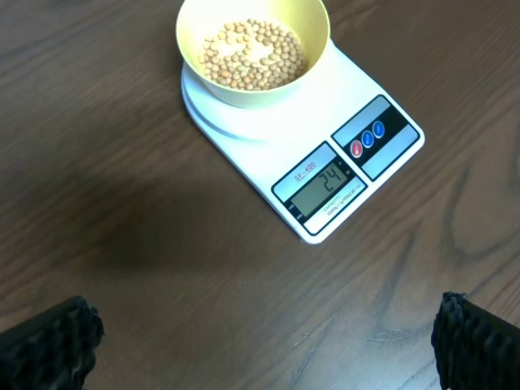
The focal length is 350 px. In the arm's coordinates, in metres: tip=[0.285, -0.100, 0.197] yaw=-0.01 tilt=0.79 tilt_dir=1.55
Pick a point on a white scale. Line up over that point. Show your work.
White scale: pixel (317, 147)
Going straight down, the gripper lands at: (264, 318)
Error right in the image ≈ 0.045 m
Error up in the image ≈ 0.141 m
Image right, in the arm's axes = (cos(yaw), sin(yaw)) = (cos(-0.01), sin(-0.01)) = (1.000, -0.010)
Image up, in the arm's axes = (-sin(yaw), cos(yaw)) = (0.010, 1.000)
Move = error right * image right + error up * image up = 0.045 * (1.000, -0.010) + 0.141 * (0.010, 1.000) = (0.046, 0.141) m
New position = tip + move = (0.285, -0.100) + (0.046, 0.141) = (0.331, 0.041) m
Distance to move = sqrt(0.046^2 + 0.141^2) = 0.148 m
Already lined up (within 0.02 m)? 0.148 >= 0.02, so no
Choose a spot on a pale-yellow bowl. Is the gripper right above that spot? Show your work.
Pale-yellow bowl: pixel (308, 22)
Going straight down, the gripper lands at: (264, 318)
Error right in the image ≈ 0.034 m
Error up in the image ≈ 0.235 m
Image right, in the arm's axes = (cos(yaw), sin(yaw)) = (cos(-0.01), sin(-0.01)) = (1.000, -0.010)
Image up, in the arm's axes = (-sin(yaw), cos(yaw)) = (0.010, 1.000)
Move = error right * image right + error up * image up = 0.034 * (1.000, -0.010) + 0.235 * (0.010, 1.000) = (0.036, 0.235) m
New position = tip + move = (0.285, -0.100) + (0.036, 0.235) = (0.321, 0.135) m
Distance to move = sqrt(0.036^2 + 0.235^2) = 0.238 m
Lined up (within 0.02 m)? 0.238 >= 0.02, so no
